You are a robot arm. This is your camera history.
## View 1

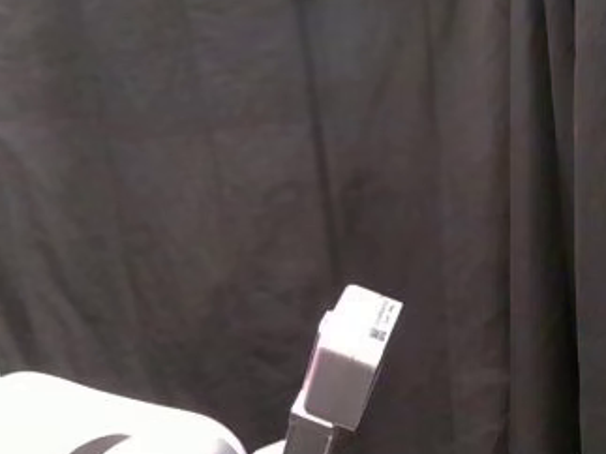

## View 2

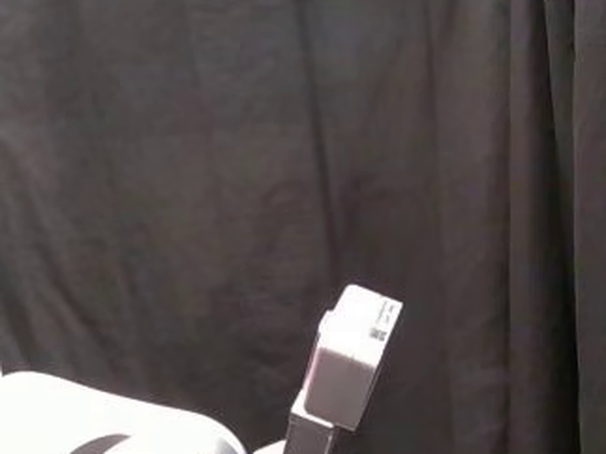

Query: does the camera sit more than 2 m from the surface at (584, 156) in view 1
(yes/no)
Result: No
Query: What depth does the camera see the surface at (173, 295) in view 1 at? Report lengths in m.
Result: Depth: 1.268 m.
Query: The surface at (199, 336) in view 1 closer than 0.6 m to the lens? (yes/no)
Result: No
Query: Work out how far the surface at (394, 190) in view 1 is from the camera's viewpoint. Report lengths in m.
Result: About 1.161 m from the camera.
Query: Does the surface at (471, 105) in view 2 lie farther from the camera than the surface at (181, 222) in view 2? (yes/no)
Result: No
